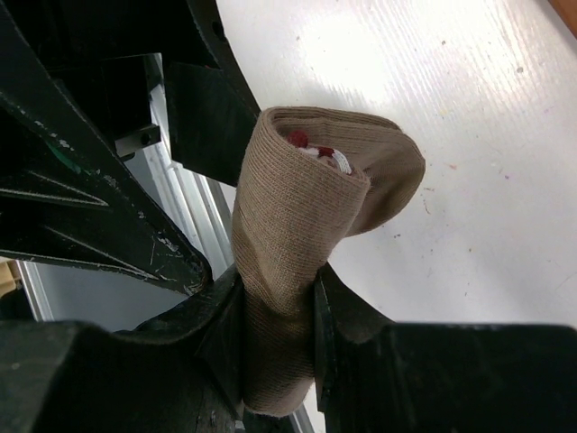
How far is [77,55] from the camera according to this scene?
0.130 meters

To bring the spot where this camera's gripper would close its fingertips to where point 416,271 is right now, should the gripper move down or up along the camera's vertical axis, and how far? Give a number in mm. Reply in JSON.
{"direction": "down", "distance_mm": 34}

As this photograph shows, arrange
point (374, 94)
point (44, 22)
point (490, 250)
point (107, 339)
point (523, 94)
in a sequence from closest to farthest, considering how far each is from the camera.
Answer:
1. point (107, 339)
2. point (44, 22)
3. point (523, 94)
4. point (490, 250)
5. point (374, 94)

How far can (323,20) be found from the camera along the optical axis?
1.128 ft

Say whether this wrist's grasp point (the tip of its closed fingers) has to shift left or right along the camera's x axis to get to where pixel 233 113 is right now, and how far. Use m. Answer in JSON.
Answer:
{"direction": "left", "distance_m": 0.021}

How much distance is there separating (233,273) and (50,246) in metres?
0.061

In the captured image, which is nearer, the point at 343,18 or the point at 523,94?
the point at 523,94

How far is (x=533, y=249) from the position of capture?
28.1 cm

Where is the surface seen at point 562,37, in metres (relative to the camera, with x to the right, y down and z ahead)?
(0.194, -0.129, 0.256)

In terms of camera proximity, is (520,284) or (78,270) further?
(78,270)

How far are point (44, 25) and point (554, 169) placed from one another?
0.321m

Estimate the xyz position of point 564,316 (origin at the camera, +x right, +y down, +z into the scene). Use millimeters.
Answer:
(212, 80, 277)

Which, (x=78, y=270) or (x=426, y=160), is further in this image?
(x=78, y=270)

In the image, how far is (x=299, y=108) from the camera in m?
0.122

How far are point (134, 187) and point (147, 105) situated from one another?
9.9 centimetres

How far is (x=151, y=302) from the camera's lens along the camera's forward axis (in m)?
0.531

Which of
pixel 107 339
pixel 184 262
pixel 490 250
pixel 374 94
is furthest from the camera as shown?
pixel 374 94

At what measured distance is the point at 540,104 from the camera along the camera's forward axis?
0.267 meters

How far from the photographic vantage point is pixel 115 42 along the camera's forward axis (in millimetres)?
140

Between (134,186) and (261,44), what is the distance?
33.3 cm

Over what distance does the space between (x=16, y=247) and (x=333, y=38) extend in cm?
31.7

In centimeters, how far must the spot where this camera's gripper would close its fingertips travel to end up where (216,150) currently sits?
5.8

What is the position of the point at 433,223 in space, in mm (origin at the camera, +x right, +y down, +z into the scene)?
(123, 8, 317)

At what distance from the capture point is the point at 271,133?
3.86 inches

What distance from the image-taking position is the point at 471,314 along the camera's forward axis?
311 mm

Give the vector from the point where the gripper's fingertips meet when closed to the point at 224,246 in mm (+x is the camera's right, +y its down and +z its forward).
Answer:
(-83, 21, 292)

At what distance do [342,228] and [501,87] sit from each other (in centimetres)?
25.2
